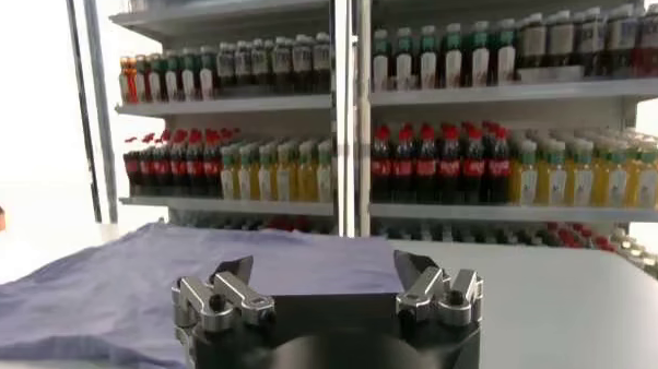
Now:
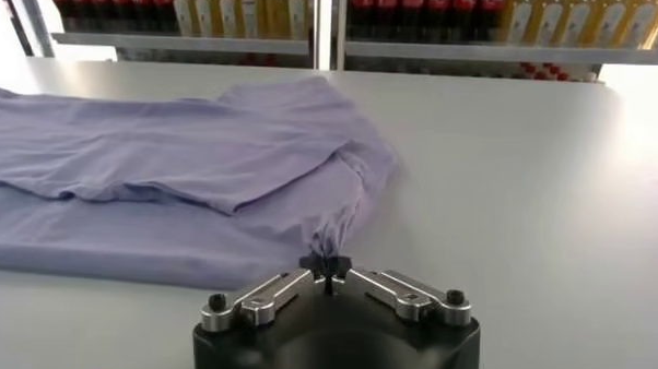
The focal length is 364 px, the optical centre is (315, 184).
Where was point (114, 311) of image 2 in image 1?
out of view
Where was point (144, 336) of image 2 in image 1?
out of view
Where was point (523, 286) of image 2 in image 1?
out of view
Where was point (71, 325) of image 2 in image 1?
out of view
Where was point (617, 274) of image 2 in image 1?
out of view
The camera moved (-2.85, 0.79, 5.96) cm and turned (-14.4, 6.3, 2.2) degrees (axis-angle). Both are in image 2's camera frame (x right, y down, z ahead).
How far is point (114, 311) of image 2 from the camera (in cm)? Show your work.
Same point in image 1: out of view, so can't triangulate
Depth by eye: about 23.0 cm
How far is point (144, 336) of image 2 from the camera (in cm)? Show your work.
Same point in image 1: out of view, so can't triangulate
Depth by eye: about 21.6 cm
